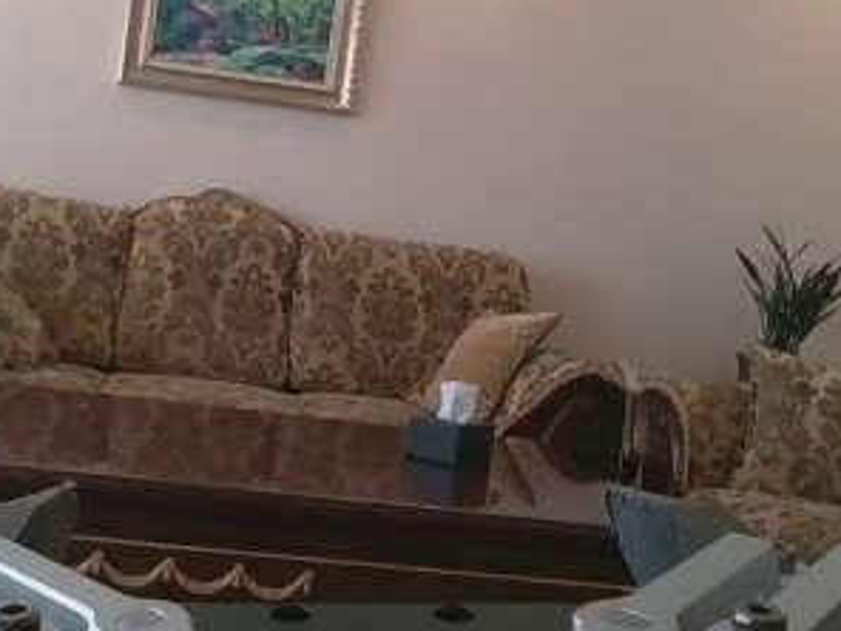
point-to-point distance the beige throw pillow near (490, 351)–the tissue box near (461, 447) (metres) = 1.171
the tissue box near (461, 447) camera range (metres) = 2.105
